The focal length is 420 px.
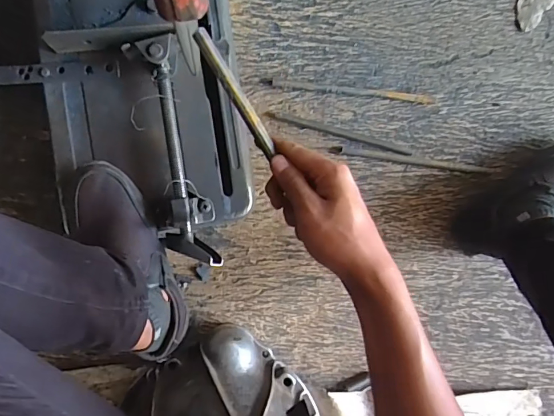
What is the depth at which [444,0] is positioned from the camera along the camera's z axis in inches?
26.43

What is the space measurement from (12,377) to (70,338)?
0.413ft

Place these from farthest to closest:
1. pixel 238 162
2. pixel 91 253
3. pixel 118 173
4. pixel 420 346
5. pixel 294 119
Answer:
pixel 294 119 > pixel 238 162 > pixel 118 173 > pixel 91 253 > pixel 420 346

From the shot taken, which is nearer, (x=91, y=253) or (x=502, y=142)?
(x=91, y=253)

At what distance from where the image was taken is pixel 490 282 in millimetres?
676

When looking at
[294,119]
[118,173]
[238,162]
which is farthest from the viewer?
[294,119]

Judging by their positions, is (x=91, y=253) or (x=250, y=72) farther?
(x=250, y=72)

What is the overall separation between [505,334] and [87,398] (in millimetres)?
628

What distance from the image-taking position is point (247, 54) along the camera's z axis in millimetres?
648

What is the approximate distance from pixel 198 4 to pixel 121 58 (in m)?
0.36

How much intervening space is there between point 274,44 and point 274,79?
0.05 metres

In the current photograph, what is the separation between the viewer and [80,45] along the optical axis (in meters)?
0.53

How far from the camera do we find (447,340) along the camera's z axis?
2.207ft

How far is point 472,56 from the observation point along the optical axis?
2.210 feet

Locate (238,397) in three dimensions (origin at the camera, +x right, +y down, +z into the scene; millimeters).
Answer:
(-50, 242, 540)

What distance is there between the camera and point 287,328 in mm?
656

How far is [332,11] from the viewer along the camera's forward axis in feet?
2.16

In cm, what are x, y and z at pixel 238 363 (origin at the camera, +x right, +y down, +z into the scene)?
(-5.3, 21.4, 58.0)

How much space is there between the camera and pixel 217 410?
0.53 meters

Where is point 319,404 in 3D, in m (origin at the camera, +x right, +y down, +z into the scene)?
(0.064, 0.299, 0.643)

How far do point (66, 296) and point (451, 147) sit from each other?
1.900 ft

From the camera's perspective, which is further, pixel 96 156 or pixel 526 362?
pixel 526 362

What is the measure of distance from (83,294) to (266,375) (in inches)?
12.11
